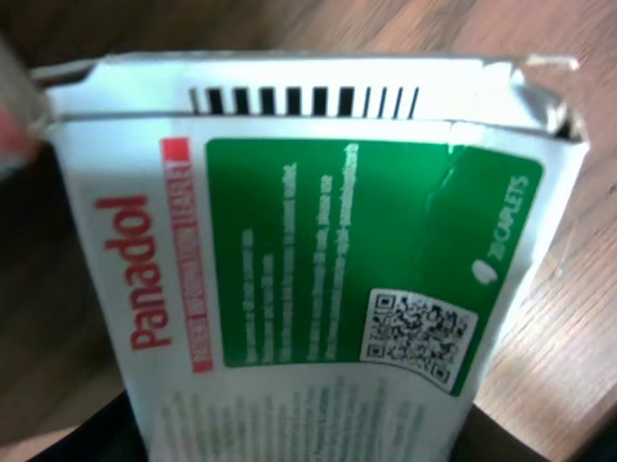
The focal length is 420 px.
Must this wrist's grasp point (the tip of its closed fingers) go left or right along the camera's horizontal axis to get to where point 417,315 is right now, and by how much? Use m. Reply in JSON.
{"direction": "right", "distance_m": 0.020}

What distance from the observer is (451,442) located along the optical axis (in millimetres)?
63

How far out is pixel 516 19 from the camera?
93mm

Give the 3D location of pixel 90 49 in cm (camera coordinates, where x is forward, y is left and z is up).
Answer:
(6.6, 3.6, 3.0)

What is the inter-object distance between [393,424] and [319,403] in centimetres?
1.2

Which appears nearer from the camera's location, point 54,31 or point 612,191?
point 54,31

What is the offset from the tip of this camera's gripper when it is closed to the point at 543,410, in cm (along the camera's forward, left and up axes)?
(7.3, -9.8, -3.7)

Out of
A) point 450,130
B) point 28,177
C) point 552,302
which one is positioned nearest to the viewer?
point 450,130

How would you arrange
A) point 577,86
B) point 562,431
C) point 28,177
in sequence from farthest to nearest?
point 562,431 → point 577,86 → point 28,177

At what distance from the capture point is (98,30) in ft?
0.214

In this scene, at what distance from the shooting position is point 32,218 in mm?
72

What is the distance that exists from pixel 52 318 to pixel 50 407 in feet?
0.073

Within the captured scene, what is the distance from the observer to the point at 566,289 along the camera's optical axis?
14.1cm

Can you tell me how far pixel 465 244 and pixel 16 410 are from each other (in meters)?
0.093

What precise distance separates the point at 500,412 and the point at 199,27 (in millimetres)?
161

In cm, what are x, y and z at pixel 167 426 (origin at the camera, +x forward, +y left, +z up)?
(6.1, 2.1, -3.0)

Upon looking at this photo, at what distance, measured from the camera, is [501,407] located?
15.6cm

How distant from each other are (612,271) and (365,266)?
0.446 ft

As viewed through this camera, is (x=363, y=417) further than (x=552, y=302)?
No

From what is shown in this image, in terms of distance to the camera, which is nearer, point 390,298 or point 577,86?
point 390,298

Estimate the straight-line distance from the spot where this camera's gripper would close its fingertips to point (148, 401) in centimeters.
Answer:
4.1

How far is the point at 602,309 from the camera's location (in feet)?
0.510

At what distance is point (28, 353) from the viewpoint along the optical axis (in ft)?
0.263

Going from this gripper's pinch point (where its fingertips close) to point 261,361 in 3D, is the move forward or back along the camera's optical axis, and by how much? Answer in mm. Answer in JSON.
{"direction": "back", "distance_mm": 37}

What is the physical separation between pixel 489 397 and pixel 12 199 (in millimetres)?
154

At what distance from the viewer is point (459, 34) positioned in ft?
0.294

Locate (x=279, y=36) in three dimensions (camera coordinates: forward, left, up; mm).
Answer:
(76, 5, 36)
